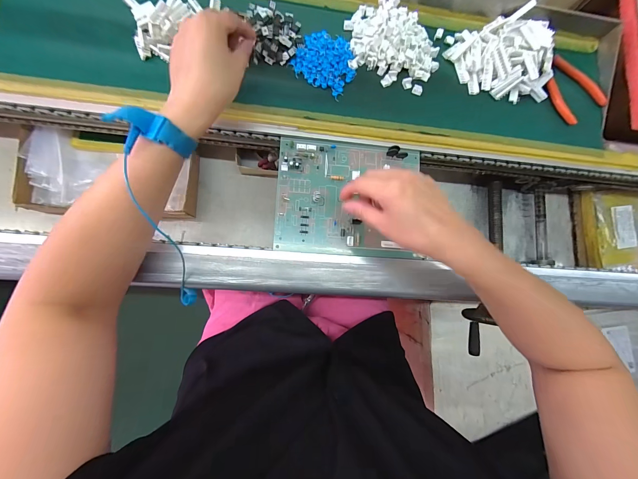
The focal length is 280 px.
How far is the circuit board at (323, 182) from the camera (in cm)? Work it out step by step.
Edge pixels: (277, 168), (419, 168)
True span ≈ 18.0 cm
Span in the image = 419 - 277 = 142 px
Distance from the camera = focal length × true span / span in the image = 280 × 18.0 / 142 = 35.5 cm
